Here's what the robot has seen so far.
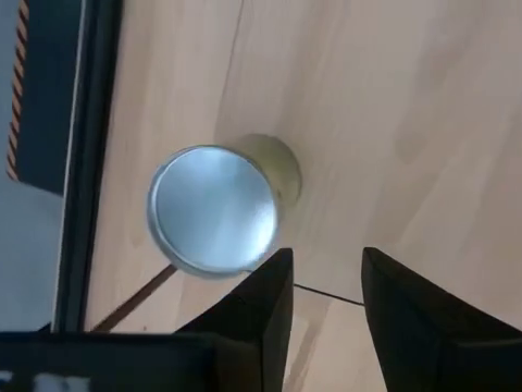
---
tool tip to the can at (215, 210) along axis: 63 millimeters
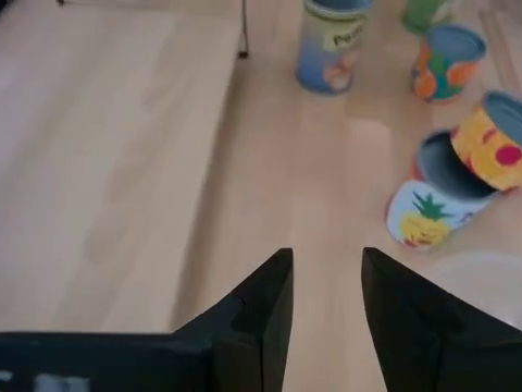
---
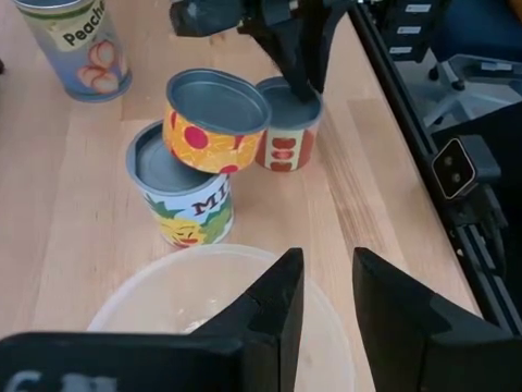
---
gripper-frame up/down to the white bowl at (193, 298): down by 97 millimeters
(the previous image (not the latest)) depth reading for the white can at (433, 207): 247 millimeters
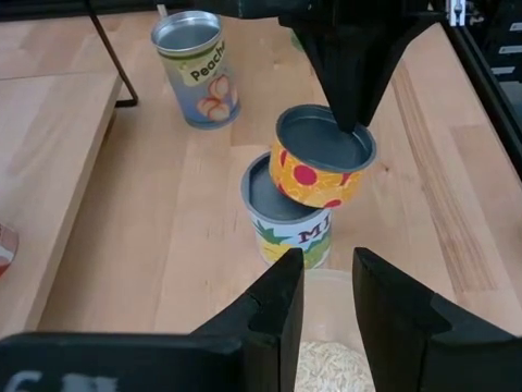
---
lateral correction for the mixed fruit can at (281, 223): left by 19 millimeters
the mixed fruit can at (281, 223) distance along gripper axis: 108 millimeters
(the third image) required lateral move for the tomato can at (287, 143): left
